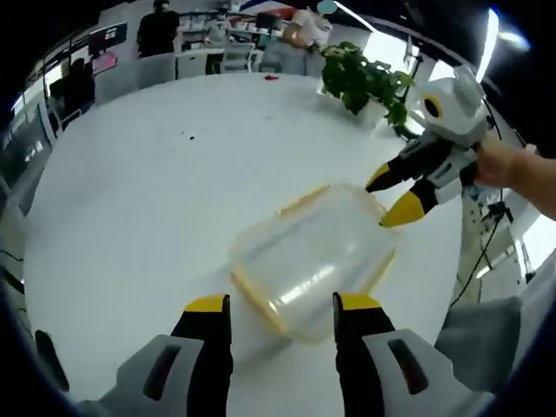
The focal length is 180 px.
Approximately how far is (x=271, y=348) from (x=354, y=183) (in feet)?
1.040

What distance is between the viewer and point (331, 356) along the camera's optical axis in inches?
6.03

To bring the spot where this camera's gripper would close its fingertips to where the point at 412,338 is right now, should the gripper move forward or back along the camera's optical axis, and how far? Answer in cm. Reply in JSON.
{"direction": "back", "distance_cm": 7.9}

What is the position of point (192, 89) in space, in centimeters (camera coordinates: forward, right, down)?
(52.5, -34.1, -45.6)

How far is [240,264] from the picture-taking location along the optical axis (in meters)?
0.197

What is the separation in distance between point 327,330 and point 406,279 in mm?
166

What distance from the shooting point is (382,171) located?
206 millimetres

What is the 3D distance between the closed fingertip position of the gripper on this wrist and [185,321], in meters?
0.072

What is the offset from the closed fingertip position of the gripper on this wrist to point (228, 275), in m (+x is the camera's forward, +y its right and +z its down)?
(0.067, -0.058, 0.024)

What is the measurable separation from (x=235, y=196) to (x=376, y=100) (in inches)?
22.48

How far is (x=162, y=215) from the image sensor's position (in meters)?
0.213

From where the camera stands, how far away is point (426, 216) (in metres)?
0.354

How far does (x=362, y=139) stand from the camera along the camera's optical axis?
0.506 m

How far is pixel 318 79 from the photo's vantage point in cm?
105.8

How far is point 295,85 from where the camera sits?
2.518ft

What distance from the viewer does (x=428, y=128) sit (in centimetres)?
16.8

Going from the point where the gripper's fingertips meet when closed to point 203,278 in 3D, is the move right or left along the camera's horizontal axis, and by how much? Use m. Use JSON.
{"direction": "left", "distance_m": 0.085}

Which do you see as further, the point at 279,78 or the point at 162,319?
the point at 279,78

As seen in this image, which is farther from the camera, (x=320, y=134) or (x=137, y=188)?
(x=320, y=134)

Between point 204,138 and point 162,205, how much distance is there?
0.179 meters

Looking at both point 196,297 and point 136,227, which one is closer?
point 196,297

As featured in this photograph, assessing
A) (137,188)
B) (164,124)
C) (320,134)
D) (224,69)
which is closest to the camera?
(137,188)

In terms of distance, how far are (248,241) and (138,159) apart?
275mm

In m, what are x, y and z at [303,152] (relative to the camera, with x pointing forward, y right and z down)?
(0.371, 0.044, -0.119)

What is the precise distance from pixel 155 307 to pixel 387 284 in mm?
305

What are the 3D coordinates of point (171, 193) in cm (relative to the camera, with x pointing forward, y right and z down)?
(23.8, -16.5, -2.4)

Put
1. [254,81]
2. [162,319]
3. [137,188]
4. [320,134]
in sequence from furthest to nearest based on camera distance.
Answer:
1. [254,81]
2. [320,134]
3. [137,188]
4. [162,319]
